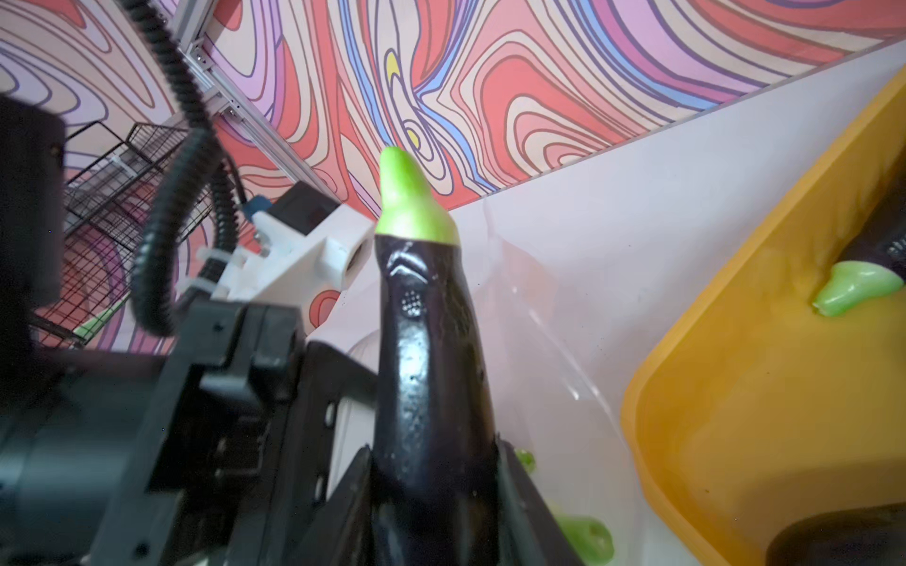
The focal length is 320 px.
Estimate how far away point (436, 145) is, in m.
0.554
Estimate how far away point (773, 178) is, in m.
0.275
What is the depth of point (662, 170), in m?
0.351
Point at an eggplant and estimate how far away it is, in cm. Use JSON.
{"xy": [431, 368], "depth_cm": 8.8}
